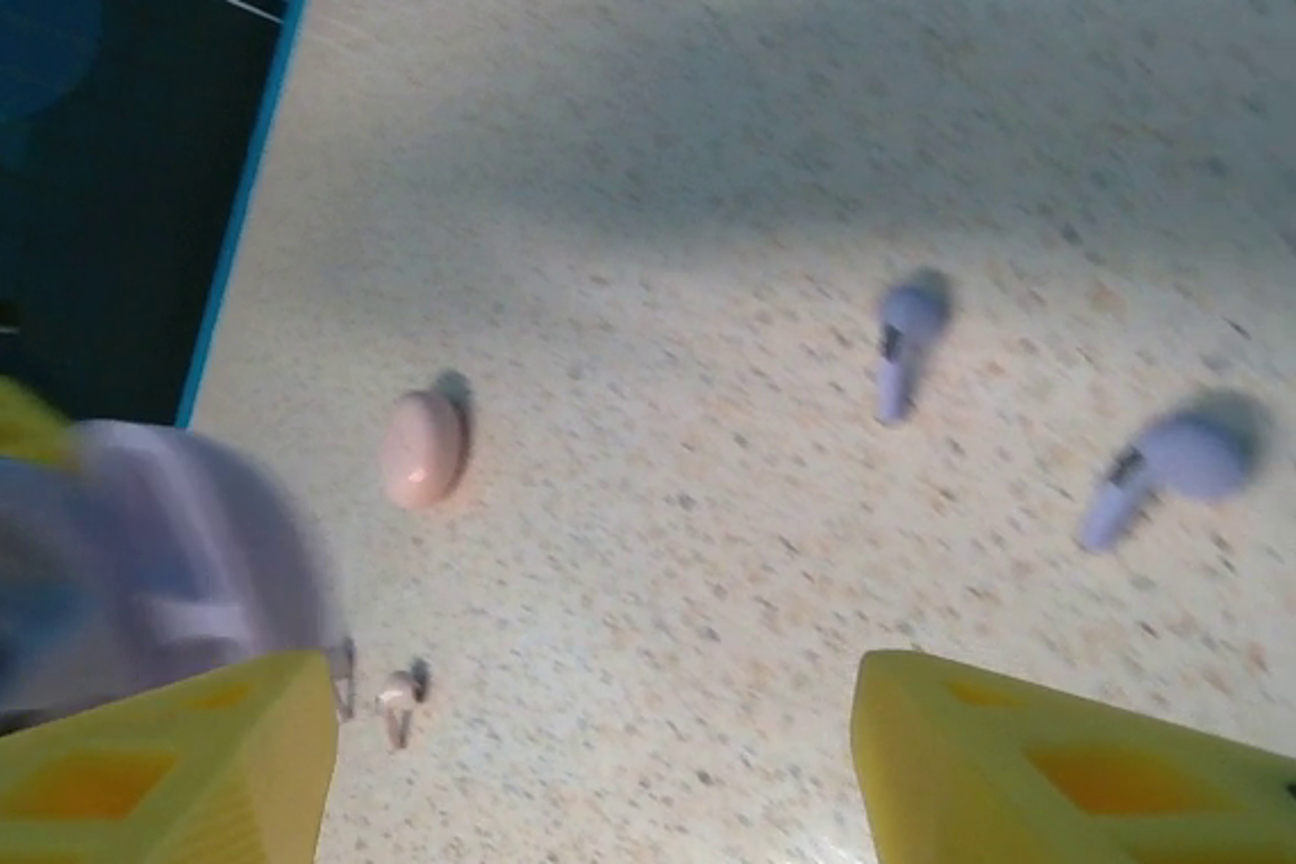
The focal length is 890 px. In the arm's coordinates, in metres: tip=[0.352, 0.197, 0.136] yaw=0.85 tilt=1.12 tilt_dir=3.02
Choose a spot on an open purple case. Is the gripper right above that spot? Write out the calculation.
Open purple case: at (76, 560)
Where the gripper would land: (1089, 699)
Error right in the image ≈ -0.031 m
Error up in the image ≈ 0.013 m
Image right, in the arm's axes = (cos(yaw), sin(yaw)) = (cos(0.85), sin(0.85)) = (0.660, 0.751)
Image up, in the arm's axes = (-sin(yaw), cos(yaw)) = (-0.751, 0.660)
Move = error right × image right + error up × image up = -0.031 × (0.660, 0.751) + 0.013 × (-0.751, 0.660) = (-0.030, -0.015) m
New position = tip + move = (0.352, 0.197) + (-0.030, -0.015) = (0.322, 0.182) m
Length of the move = √((-0.030)² + (-0.015)²) = 0.034 m
Lined up (within 0.02 m)? 0.034 ≥ 0.02, so no
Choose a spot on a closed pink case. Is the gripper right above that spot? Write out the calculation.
Closed pink case: at (421, 446)
Where the gripper would land: (1089, 699)
Error right in the image ≈ -0.226 m
Error up in the image ≈ 0.098 m
Image right, in the arm's axes = (cos(yaw), sin(yaw)) = (cos(0.85), sin(0.85)) = (0.660, 0.751)
Image up, in the arm's axes = (-sin(yaw), cos(yaw)) = (-0.751, 0.660)
Move = error right × image right + error up × image up = -0.226 × (0.660, 0.751) + 0.098 × (-0.751, 0.660) = (-0.223, -0.105) m
New position = tip + move = (0.352, 0.197) + (-0.223, -0.105) = (0.129, 0.092) m
Length of the move = √((-0.223)² + (-0.105)²) = 0.246 m
Lined up (within 0.02 m)? 0.246 ≥ 0.02, so no
